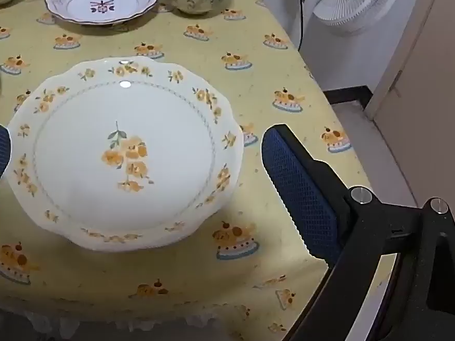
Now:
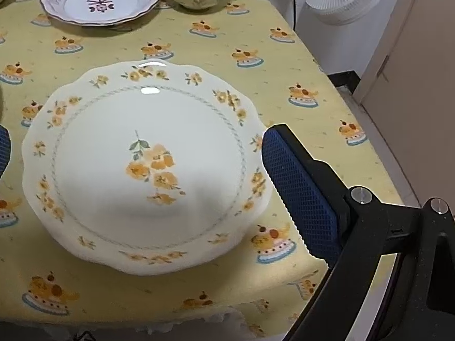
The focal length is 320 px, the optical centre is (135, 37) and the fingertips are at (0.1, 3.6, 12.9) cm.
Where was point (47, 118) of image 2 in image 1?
[35, 104]
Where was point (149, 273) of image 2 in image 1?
[102, 249]
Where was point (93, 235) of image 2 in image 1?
[60, 211]
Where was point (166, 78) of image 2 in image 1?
[150, 74]
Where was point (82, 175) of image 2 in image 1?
[60, 157]
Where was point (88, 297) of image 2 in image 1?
[49, 270]
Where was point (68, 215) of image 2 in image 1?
[40, 191]
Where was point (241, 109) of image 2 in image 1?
[218, 107]
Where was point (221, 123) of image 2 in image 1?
[197, 119]
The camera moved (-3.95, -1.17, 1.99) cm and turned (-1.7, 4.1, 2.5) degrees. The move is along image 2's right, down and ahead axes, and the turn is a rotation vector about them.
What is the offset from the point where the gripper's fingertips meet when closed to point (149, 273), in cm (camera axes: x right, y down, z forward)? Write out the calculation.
In image 1: (102, 249)
Lens distortion: too large to triangulate
Depth by eye ≈ 16.7 cm
Right of the camera ≈ 0.9 cm
Down from the camera ≈ 15.4 cm
From the fingertips = (right, down, depth) − fingertips = (0.9, 15.4, 16.7) − (0.1, 3.6, 12.9) = (0.8, 11.8, 3.8) cm
Would closing now pinch that exact spot? no
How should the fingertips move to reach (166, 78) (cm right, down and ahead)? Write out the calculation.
In image 1: (150, 74)
Lens distortion: small
Corrected for the turn = (150, 74) rotated by (1.7, -4.1, -2.5) degrees = (128, 64)
Disparity in x = 128 − 166 = -38 px
Pixels from centre = 128 − 135 = -7 px
Depth = (focal length × move right − pixels from centre × move ahead) / disparity = (320 × (-3.95) − (-7) × 1.99) / (-38) = (-1264 − (-13.93)) / (-38) = -1250.07 / (-38) = 32.9 cm
Right of the camera = (x − centre x) × depth / focal length = (166 − 135) × 32.9 / 320 = 3.2 cm
Down from the camera = (y − centre y) × depth / focal length = (78 − 37) × 32.9 / 320 = 4.2 cm
From the fingertips = (right, down, depth) − fingertips = (3.2, 4.2, 32.9) − (0.1, 3.6, 12.9) = (3.1, 0.6, 20.0) cm
Would closing now pinch that exact spot? no
